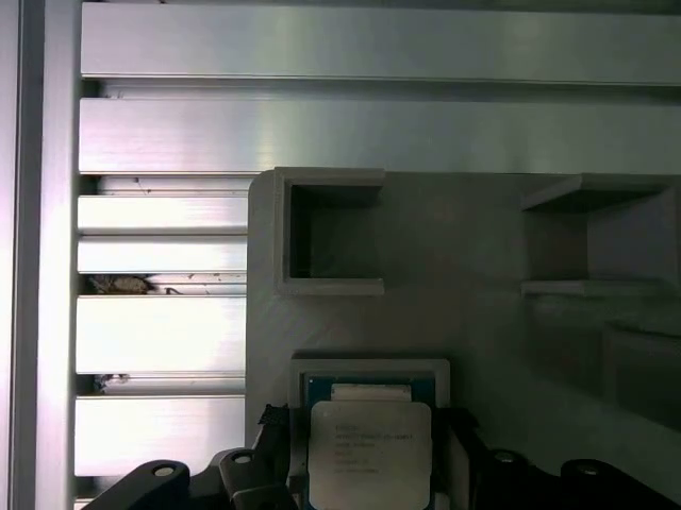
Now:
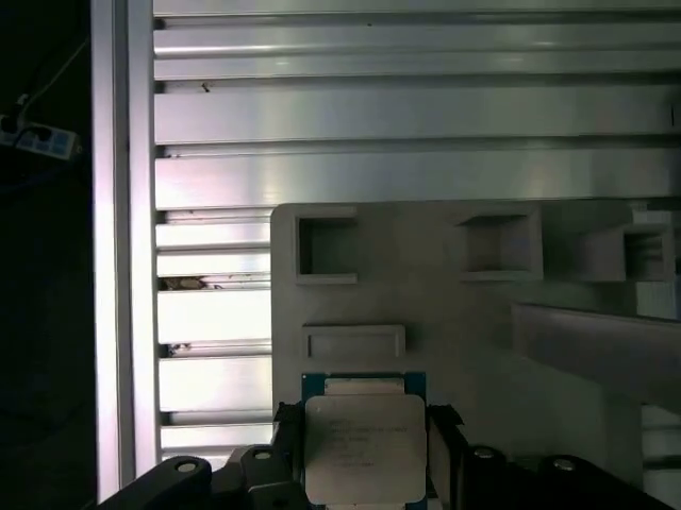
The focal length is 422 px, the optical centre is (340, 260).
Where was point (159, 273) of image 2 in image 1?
[80, 268]
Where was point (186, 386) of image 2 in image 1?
[116, 437]
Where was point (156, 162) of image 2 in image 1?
[82, 102]
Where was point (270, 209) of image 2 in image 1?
[251, 178]
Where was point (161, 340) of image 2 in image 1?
[79, 368]
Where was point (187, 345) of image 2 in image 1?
[123, 376]
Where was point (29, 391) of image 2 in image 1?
out of view
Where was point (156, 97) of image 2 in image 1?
[86, 7]
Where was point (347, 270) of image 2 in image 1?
[362, 272]
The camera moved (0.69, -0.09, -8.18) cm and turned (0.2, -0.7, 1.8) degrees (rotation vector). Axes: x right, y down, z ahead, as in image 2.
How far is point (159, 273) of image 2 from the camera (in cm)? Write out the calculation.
Same point in image 1: (80, 268)
Lens distortion: small
With the camera's turn undone = (80, 268) rotated by (-0.2, 0.7, -1.8) degrees = (87, 277)
Shift in x = 87 - 159 = -72 px
Pixels from centre = 87 - 340 = -253 px
Depth = (focal length * move right - pixels from centre * move ahead) / shift = (422 * 0.69 - (-253) * (-8.18)) / (-72) = (291.18 - 2069.54) / (-72) = -1778.36 / (-72) = 24.7 cm
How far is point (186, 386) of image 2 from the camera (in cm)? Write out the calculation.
Same point in image 1: (116, 437)
Lens distortion: small
With the camera's turn undone = (116, 437) rotated by (-0.2, 0.7, -1.8) degrees = (128, 444)
Shift in x = 128 - 186 = -58 px
Pixels from centre = 128 - 340 = -212 px
Depth = (focal length * move right - pixels from centre * move ahead) / shift = (422 * 0.69 - (-212) * (-8.18)) / (-58) = (291.18 - 1734.16) / (-58) = -1442.98 / (-58) = 24.9 cm
